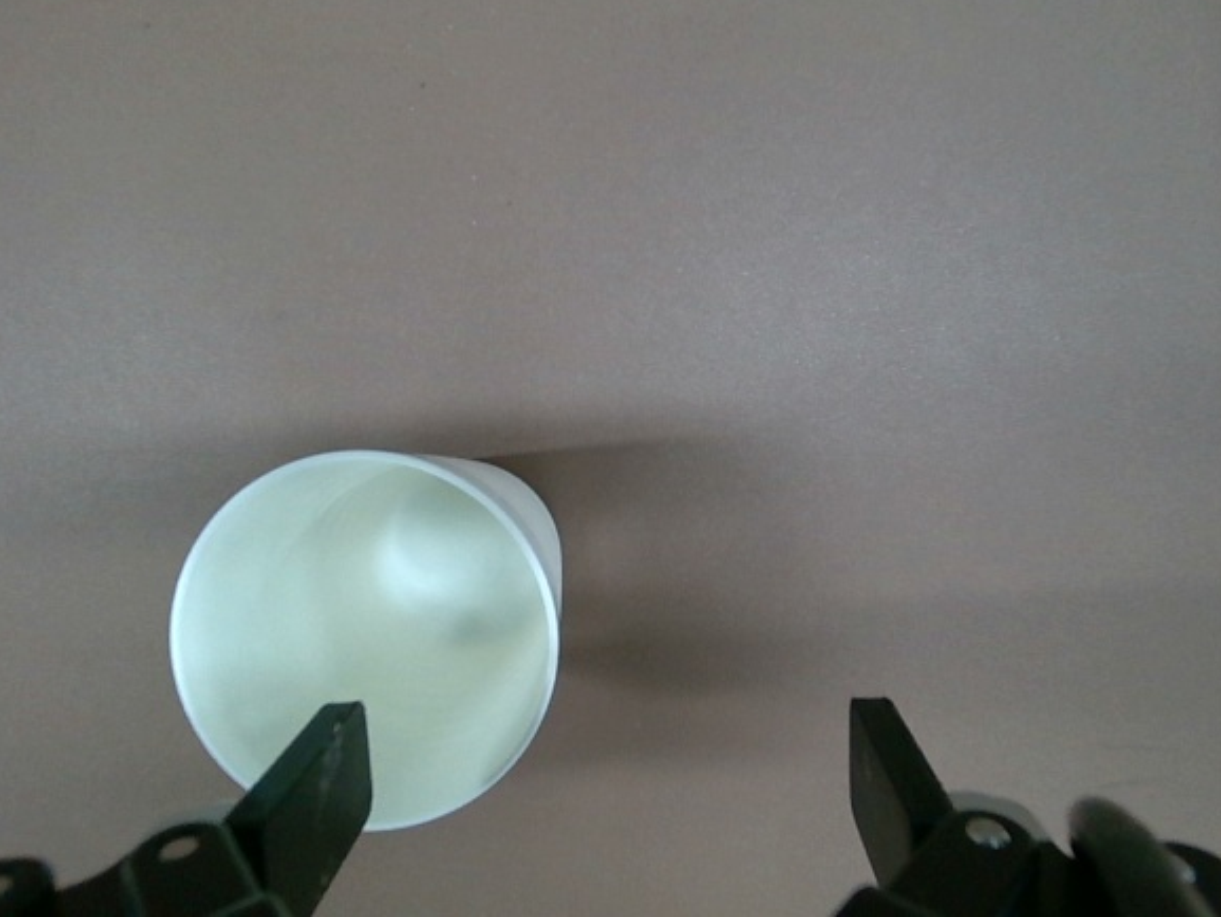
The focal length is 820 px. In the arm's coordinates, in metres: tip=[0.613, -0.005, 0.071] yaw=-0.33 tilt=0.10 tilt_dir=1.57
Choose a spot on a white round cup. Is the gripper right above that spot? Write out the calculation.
White round cup: pixel (391, 579)
Spot straight below the gripper: (630, 612)
Offset right in the image ≈ -0.068 m
Offset up in the image ≈ 0.011 m
Image right, in the arm's axes = (cos(yaw), sin(yaw)) = (cos(-0.33), sin(-0.33)) = (0.946, -0.324)
Image up, in the arm's axes = (-sin(yaw), cos(yaw)) = (0.324, 0.946)
Move = offset right * image right + offset up * image up = -0.068 * (0.946, -0.324) + 0.011 * (0.324, 0.946) = (-0.061, 0.032) m
Target = tip + move = (0.613, -0.005) + (-0.061, 0.032) = (0.552, 0.027) m
Length of the move = sqrt((-0.061)^2 + 0.032^2) = 0.069 m
Lined up (within 0.02 m)? 0.069 >= 0.02, so no
